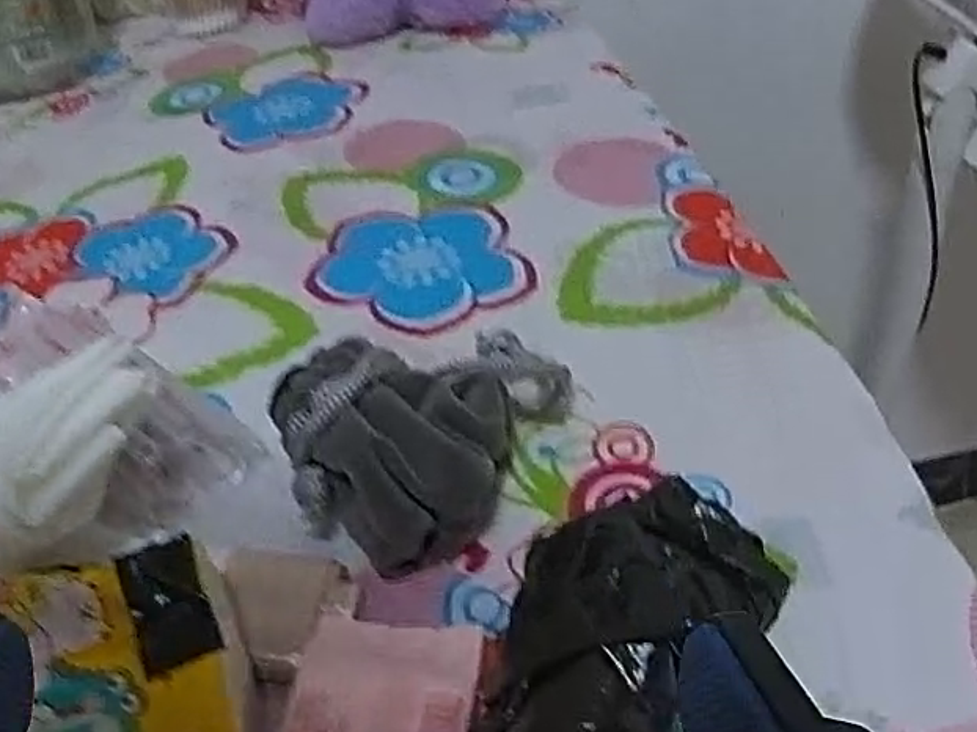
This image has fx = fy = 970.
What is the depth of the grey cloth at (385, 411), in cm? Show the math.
Actual size ~ 5.9 cm
Endpoints: (307, 358), (498, 488)
Apparent size = sqrt((498 - 307)**2 + (488 - 358)**2) = 231 px
Distance = focal length * actual size / apparent size = 970 * 5.9 / 231 = 24.8 cm
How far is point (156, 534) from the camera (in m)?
0.250
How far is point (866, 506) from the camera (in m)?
0.229
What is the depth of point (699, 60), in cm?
72.4
